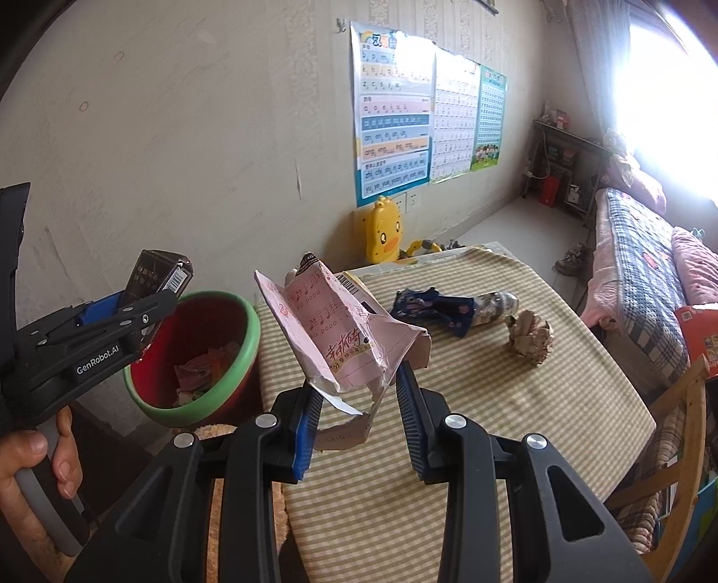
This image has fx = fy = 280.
Operator: distance from the surface at column 230, row 328 to the surface at column 498, row 457?
(A) 49.4 centimetres
(B) 26.6 centimetres
Robot: A
Operator: the depth at the surface at column 154, row 212?
(A) 23.9 centimetres
(B) 42.0 centimetres
Robot: B
Operator: The surface at column 334, row 511 from the surface at column 344, row 490, distance?
(A) 2.6 centimetres
(B) 1.6 centimetres
(C) 4.5 centimetres
(D) 0.9 centimetres
Robot: A
